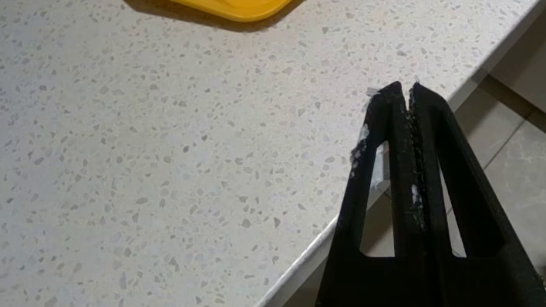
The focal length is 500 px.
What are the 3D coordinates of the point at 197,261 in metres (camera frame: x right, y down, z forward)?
(-0.035, 0.052, 0.256)

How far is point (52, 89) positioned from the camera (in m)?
0.311

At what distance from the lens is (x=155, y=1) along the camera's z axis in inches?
12.78

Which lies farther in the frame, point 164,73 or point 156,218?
point 164,73

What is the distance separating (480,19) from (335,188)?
137 mm

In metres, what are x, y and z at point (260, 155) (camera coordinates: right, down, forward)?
(-0.005, 0.001, 0.271)

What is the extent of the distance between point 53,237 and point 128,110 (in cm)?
7.5

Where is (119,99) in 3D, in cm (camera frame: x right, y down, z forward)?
(-8.4, -3.1, 30.1)

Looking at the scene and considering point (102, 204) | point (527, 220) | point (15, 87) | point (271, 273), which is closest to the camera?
point (271, 273)

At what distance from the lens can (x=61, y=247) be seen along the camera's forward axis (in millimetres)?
273

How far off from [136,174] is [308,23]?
129mm

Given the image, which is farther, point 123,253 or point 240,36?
point 240,36

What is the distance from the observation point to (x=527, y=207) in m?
1.052

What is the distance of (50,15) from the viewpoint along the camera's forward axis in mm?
334

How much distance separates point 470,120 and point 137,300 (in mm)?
1065

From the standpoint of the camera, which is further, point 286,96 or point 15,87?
point 15,87

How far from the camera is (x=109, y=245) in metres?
0.268

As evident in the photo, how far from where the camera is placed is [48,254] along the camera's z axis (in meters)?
0.272

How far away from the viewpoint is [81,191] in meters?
0.282

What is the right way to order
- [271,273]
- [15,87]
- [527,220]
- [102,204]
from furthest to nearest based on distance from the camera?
1. [527,220]
2. [15,87]
3. [102,204]
4. [271,273]

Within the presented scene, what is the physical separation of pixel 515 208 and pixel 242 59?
0.959 meters

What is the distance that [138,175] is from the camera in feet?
0.919

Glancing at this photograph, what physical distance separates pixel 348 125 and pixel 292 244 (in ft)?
0.228
